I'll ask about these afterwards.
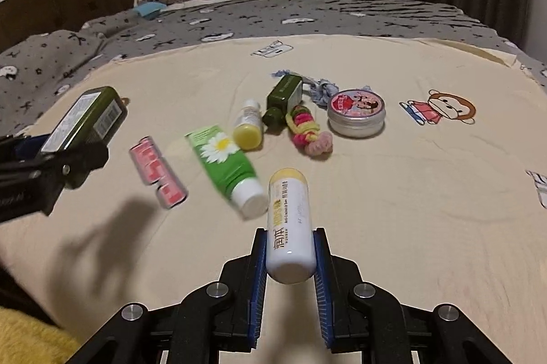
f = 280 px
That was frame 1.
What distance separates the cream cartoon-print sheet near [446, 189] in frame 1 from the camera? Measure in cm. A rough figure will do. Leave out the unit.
23
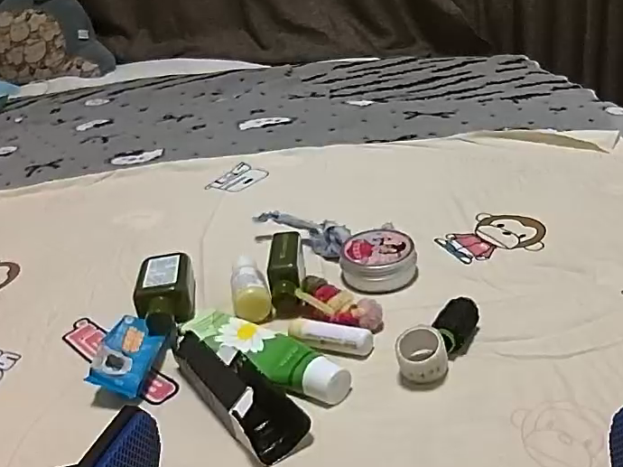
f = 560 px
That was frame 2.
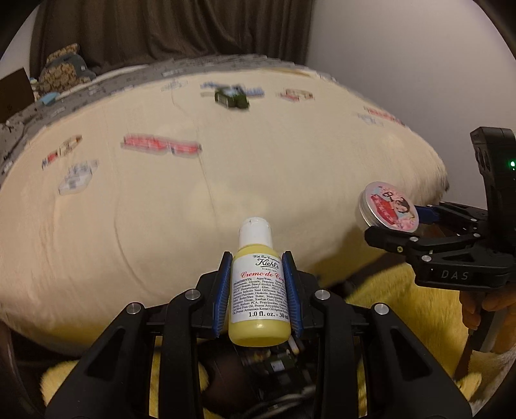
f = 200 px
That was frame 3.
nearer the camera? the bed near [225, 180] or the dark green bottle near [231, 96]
bed
